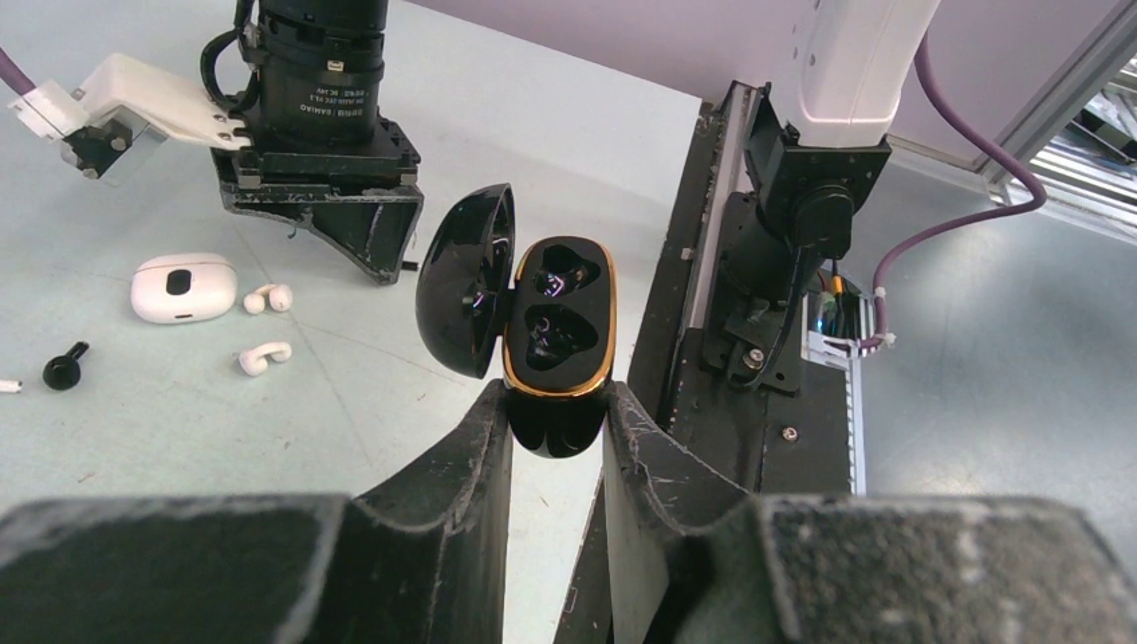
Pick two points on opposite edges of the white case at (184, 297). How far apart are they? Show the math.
Physical size ≈ 4.1 cm
Opposite edges: (181, 255), (186, 322)
Apparent size = √((186 - 181)² + (322 - 255)²) = 67 px
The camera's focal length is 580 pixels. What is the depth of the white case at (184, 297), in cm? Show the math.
Depth = focal length · physical size / apparent size = 580 · 4.1 / 67 = 35.5 cm
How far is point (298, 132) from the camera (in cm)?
28.6
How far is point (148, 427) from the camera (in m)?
0.301
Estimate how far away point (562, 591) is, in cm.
29.1
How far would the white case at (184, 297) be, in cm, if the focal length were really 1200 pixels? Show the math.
Depth = focal length · physical size / apparent size = 1200 · 4.1 / 67 = 73.4 cm
